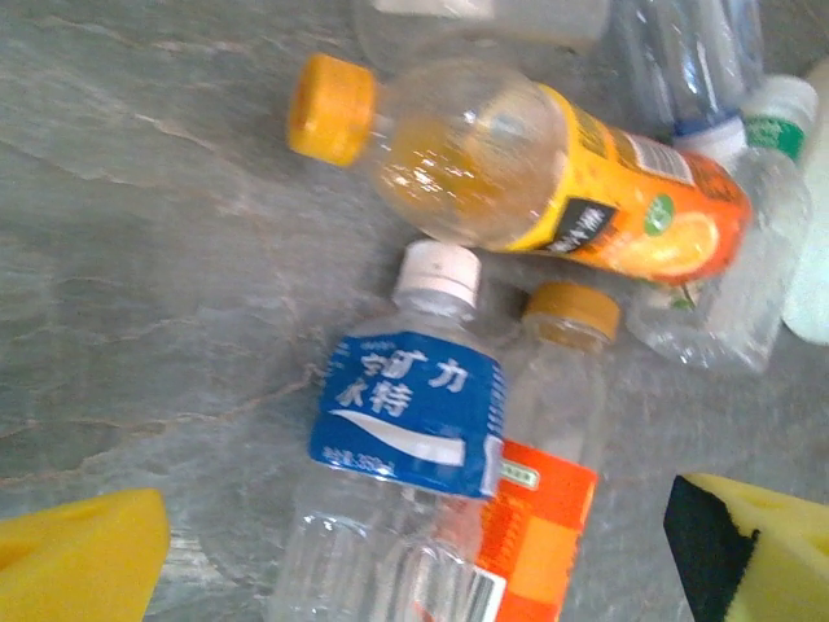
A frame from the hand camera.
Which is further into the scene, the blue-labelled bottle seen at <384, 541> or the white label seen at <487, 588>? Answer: The white label.
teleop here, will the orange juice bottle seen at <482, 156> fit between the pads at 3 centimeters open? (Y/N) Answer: N.
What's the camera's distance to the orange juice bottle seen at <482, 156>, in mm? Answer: 161 millimeters.
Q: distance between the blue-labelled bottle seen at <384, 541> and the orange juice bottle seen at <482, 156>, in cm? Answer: 12.1 centimeters.
